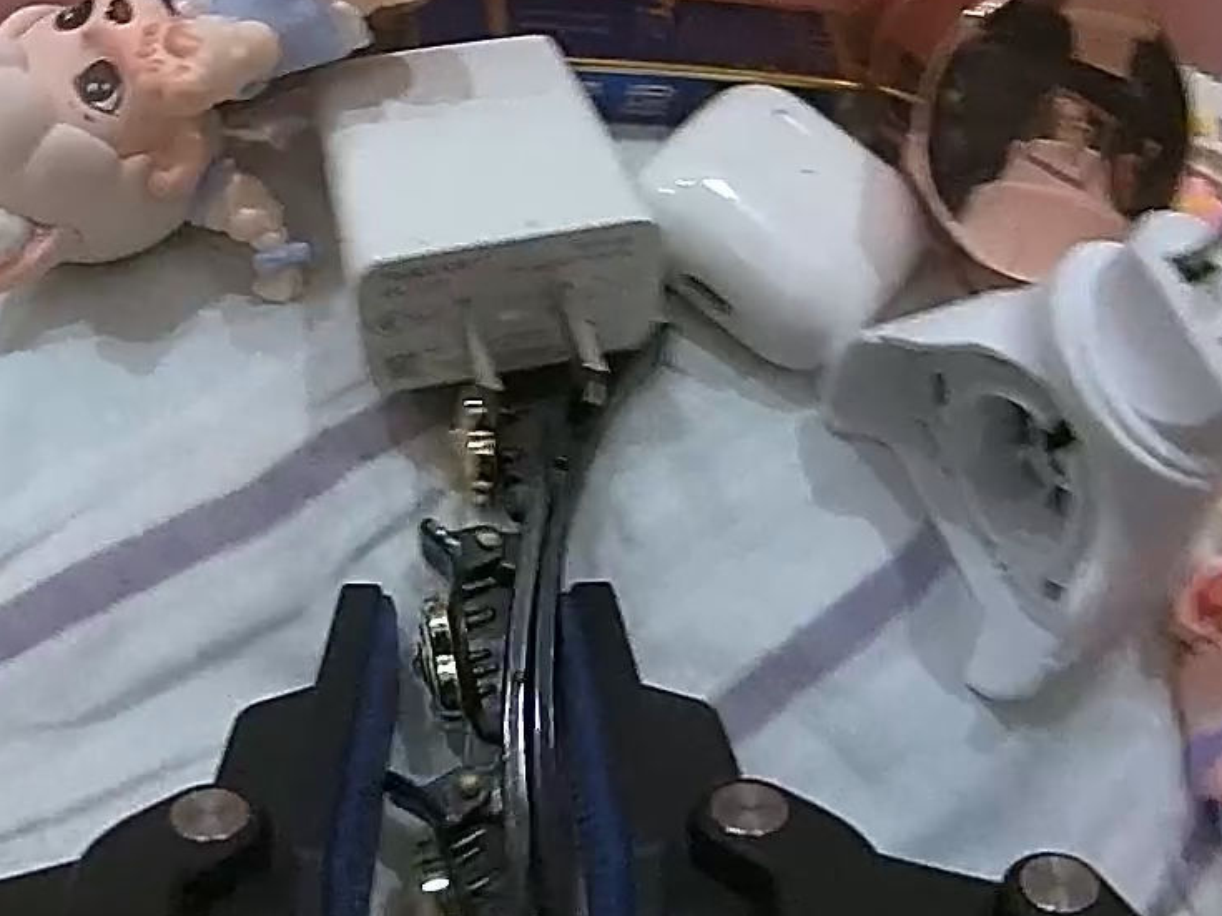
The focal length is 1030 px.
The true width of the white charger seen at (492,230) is 3.9 cm.
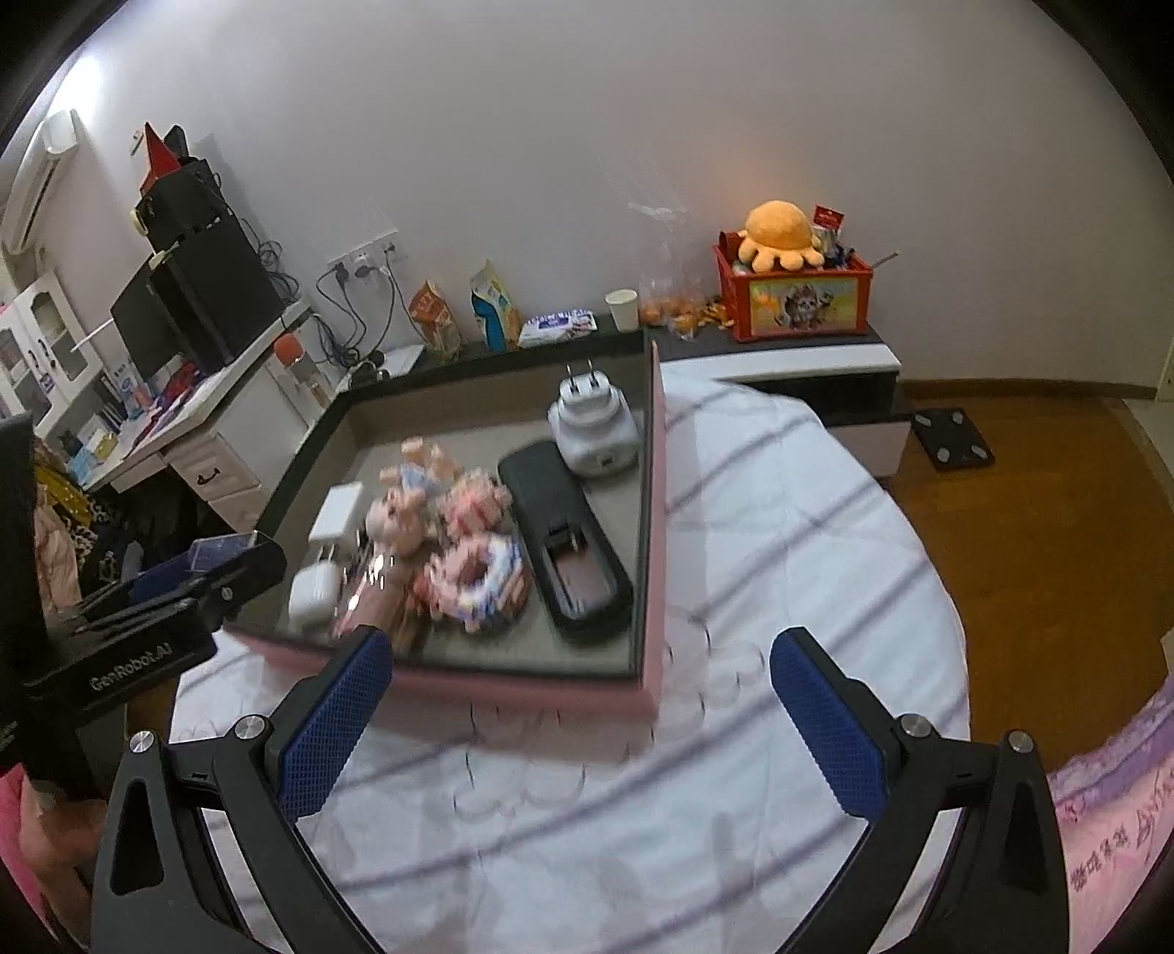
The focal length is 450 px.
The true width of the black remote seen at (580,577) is 4.2 cm.
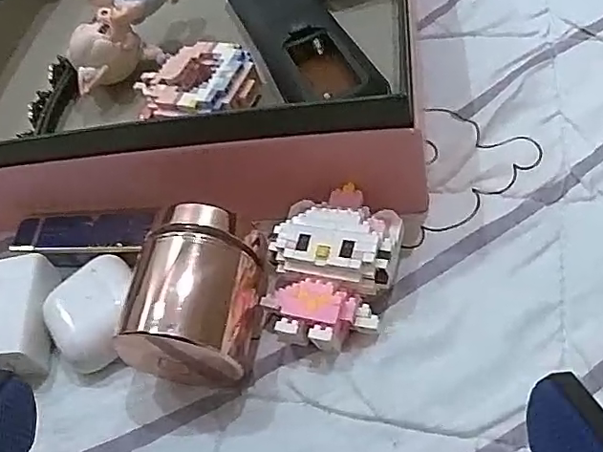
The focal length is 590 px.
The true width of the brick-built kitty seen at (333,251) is 4.5 cm.
